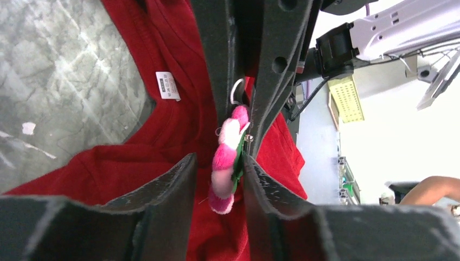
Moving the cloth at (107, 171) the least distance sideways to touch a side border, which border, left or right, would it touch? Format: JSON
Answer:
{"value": "left"}
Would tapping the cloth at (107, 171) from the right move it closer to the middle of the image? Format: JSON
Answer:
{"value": "no"}
